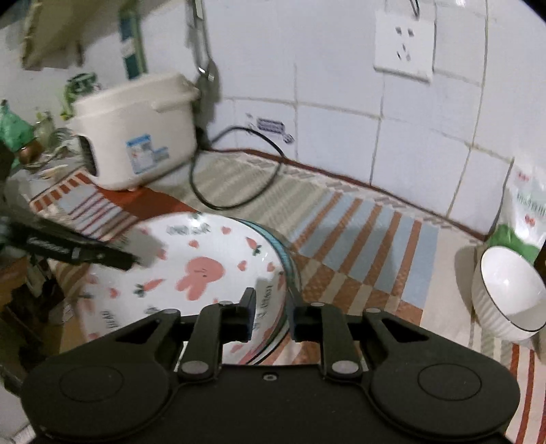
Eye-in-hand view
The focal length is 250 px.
[request] Looking at this photo, is the point at (329, 191) or the point at (420, 136) farther from where the picture was taken?
[reply] the point at (329, 191)
[request] I want the one farther from the camera, the point at (240, 311) or the striped mat located at (358, 222).
[reply] the striped mat located at (358, 222)
[request] Camera distance of the point at (309, 222)?
[reply] about 35.4cm
[request] Which has the larger distance to the camera, the point at (310, 270) or the point at (285, 39)?
[reply] the point at (285, 39)
[request] quick q: the point at (333, 252) under 15cm from the cam?
[reply] no
